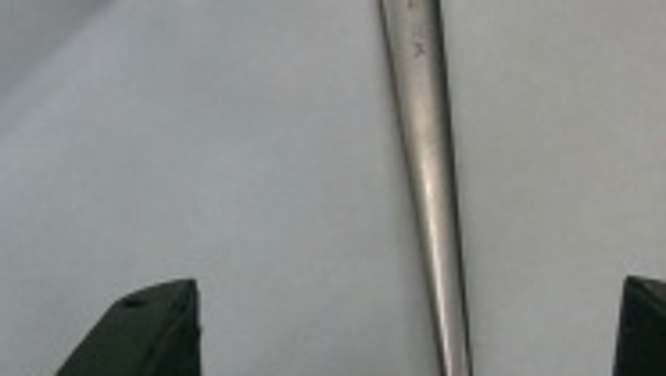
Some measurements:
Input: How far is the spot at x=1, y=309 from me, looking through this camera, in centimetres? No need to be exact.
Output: Roughly 15 centimetres
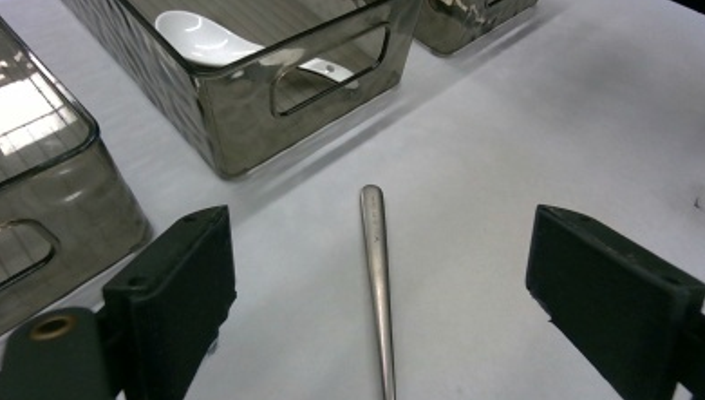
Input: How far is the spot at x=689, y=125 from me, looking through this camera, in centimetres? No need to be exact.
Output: Roughly 30 centimetres
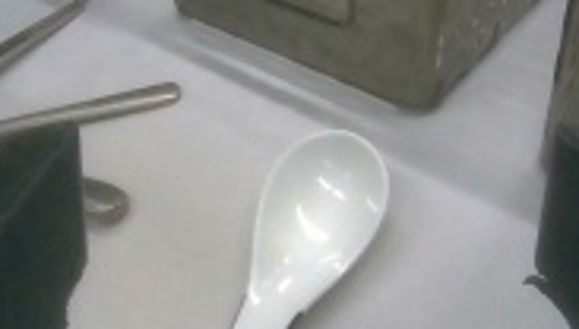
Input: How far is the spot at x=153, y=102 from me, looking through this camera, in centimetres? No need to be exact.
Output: Roughly 30 centimetres
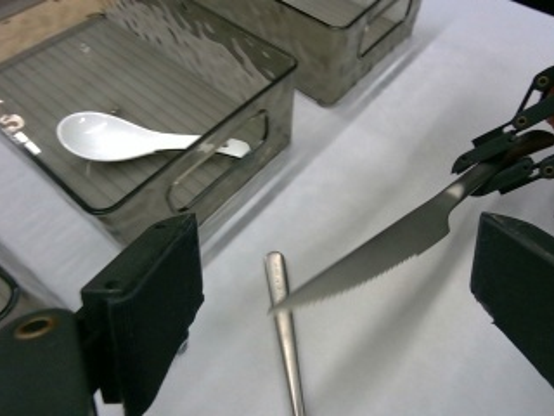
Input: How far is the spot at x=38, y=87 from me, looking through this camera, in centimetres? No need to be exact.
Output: Roughly 34 centimetres
